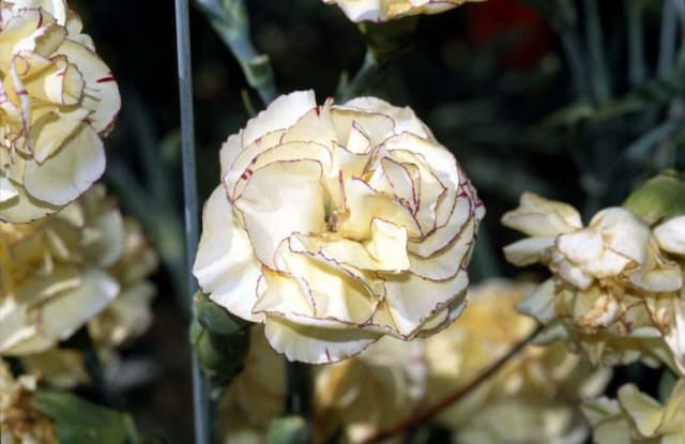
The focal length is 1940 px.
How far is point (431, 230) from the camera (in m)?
0.428
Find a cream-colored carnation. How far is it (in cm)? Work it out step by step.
Position in the image: (337, 228)
Edge pixels: (204, 222), (474, 232)
Size in pixels = √((474 - 204)² + (232 - 222)²) = 270 px
Actual size ≈ 6.0 cm
Depth = focal length × actual size / size in pixels = 1940 × 6.0 / 270 = 43.1 cm
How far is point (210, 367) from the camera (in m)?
0.482
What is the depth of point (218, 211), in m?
0.434
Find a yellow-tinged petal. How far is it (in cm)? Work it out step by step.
Position in the image: (227, 259)
Edge pixels: (212, 193), (241, 317)
Size in pixels = √((241 - 212)² + (317 - 193)²) = 127 px
Actual size ≈ 2.8 cm
Depth = focal length × actual size / size in pixels = 1940 × 2.8 / 127 = 42.8 cm
